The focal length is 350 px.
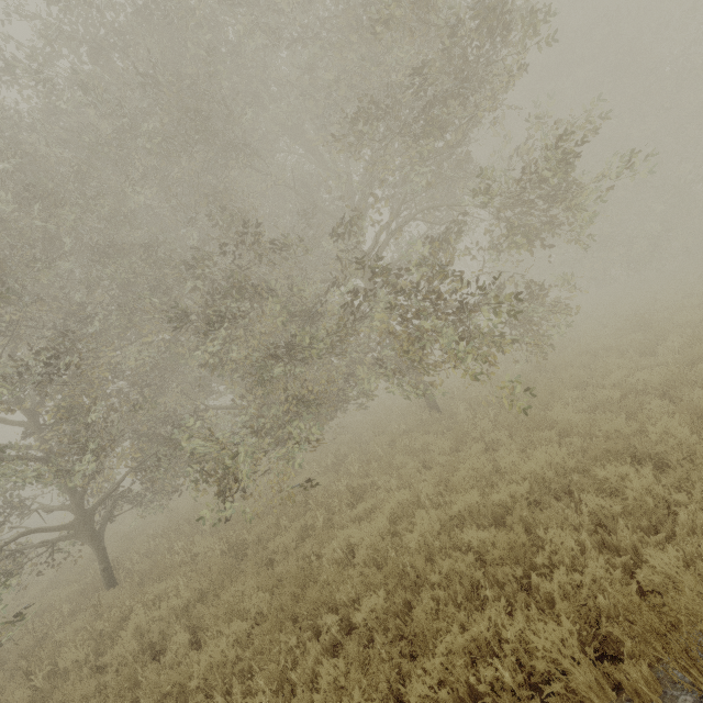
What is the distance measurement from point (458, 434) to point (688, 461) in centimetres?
439

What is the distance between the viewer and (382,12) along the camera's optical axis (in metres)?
6.38

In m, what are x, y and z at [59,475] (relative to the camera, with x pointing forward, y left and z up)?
(7.52, 6.24, -2.64)

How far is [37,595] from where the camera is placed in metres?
11.1

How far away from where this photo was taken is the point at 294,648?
15.2 feet

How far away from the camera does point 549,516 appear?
502 centimetres

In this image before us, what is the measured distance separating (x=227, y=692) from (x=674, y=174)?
2303cm

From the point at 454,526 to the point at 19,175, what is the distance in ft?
37.7

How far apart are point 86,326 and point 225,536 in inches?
259

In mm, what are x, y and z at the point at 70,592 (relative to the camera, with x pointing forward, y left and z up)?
(9781, 7810, -6709)

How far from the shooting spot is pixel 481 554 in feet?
16.9

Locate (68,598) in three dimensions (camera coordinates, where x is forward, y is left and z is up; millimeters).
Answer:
(9742, 7839, -6835)

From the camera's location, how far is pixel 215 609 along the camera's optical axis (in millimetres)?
5820

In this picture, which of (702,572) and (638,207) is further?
(638,207)

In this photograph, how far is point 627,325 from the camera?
1185cm

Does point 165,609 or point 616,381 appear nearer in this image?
point 165,609

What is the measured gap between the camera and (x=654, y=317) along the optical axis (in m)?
11.1

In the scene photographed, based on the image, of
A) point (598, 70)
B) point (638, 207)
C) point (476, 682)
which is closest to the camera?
point (476, 682)

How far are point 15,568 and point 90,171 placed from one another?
9726 mm

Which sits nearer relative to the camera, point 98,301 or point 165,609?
point 165,609

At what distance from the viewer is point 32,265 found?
7363 millimetres

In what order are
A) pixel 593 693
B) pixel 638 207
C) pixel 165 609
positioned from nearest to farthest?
pixel 593 693, pixel 165 609, pixel 638 207

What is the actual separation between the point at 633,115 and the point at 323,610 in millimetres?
22021
